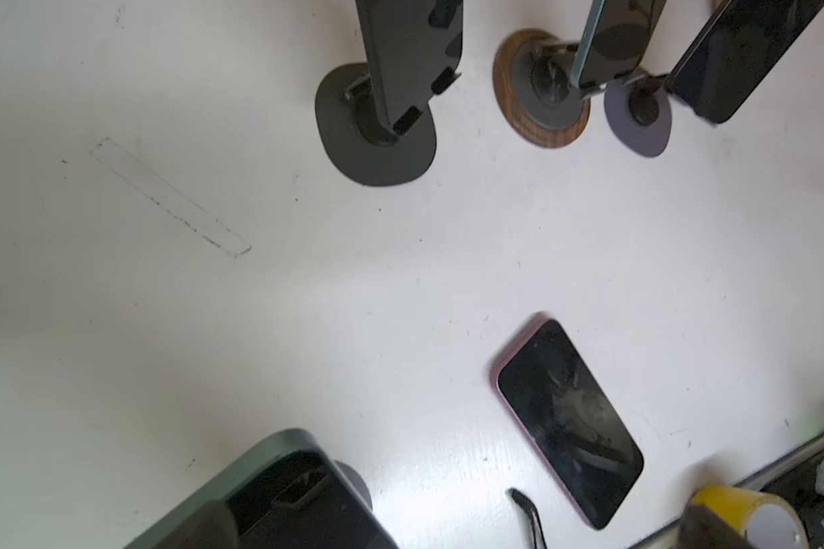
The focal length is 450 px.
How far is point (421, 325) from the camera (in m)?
0.300
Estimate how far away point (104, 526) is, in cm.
22.0
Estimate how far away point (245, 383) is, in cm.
25.3
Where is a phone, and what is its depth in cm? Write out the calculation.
Position in the image: (541, 378)
Edge pixels: (516, 340), (624, 498)
Apparent span = √((624 − 516)² + (498 − 340)²) = 191 px
Actual span ≈ 14.6 cm
Distance from the camera = focal length × actual span / apparent span = 450 × 14.6 / 191 = 34.4 cm
